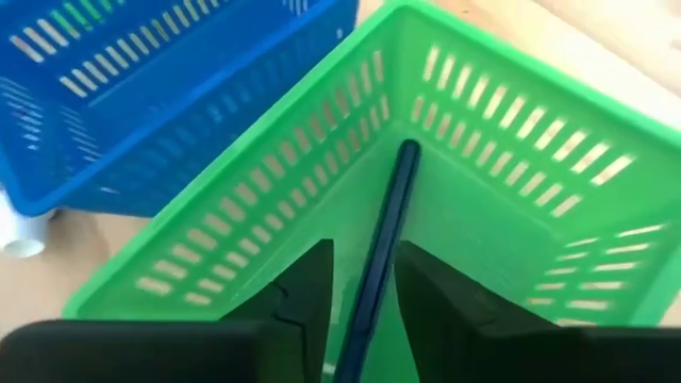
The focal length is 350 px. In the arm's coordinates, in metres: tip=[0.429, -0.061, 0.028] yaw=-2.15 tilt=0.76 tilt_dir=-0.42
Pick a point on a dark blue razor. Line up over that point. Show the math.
Dark blue razor: pixel (380, 230)
Where the gripper would land: (376, 268)
Gap right in the image ≈ 0.002 m
Gap up in the image ≈ 0.016 m
Image right, in the arm's axes = (cos(yaw), sin(yaw)) = (cos(-2.15), sin(-2.15)) = (-0.547, -0.837)
Image up, in the arm's axes = (-sin(yaw), cos(yaw)) = (0.837, -0.547)
Move = gap right · image right + gap up · image up = 0.002 · (-0.547, -0.837) + 0.016 · (0.837, -0.547) = (0.012, -0.010) m
Goal = tip + move = (0.429, -0.061) + (0.012, -0.010) = (0.441, -0.071) m
Distance to move = √(0.012² + (-0.010)²) = 0.016 m
Lined up before the move (within 0.02 m)? 0.016 < 0.02, so yes
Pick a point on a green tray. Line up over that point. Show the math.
Green tray: pixel (500, 138)
Where the gripper would land: (376, 268)
Gap right in the image ≈ 0.051 m
Gap up in the image ≈ 0.046 m
Image right, in the arm's axes = (cos(yaw), sin(yaw)) = (cos(-2.15), sin(-2.15)) = (-0.547, -0.837)
Image up, in the arm's axes = (-sin(yaw), cos(yaw)) = (0.837, -0.547)
Move = gap right · image right + gap up · image up = 0.051 · (-0.547, -0.837) + 0.046 · (0.837, -0.547) = (0.011, -0.068) m
Goal = tip + move = (0.429, -0.061) + (0.011, -0.068) = (0.440, -0.129) m
Distance to move = √(0.011² + (-0.068)²) = 0.069 m
Lined up before the move (within 0.02 m)? 0.069 ≥ 0.02, so no
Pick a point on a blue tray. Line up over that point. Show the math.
Blue tray: pixel (160, 96)
Where the gripper would land: (376, 268)
Gap right in the image ≈ -0.116 m
Gap up in the image ≈ 0.099 m
Image right, in the arm's axes = (cos(yaw), sin(yaw)) = (cos(-2.15), sin(-2.15)) = (-0.547, -0.837)
Image up, in the arm's axes = (-sin(yaw), cos(yaw)) = (0.837, -0.547)
Move = gap right · image right + gap up · image up = -0.116 · (-0.547, -0.837) + 0.099 · (0.837, -0.547) = (0.146, 0.043) m
Goal = tip + move = (0.429, -0.061) + (0.146, 0.043) = (0.575, -0.018) m
Distance to move = √(0.146² + 0.043²) = 0.152 m
Lined up before the move (within 0.02 m)? 0.152 ≥ 0.02, so no
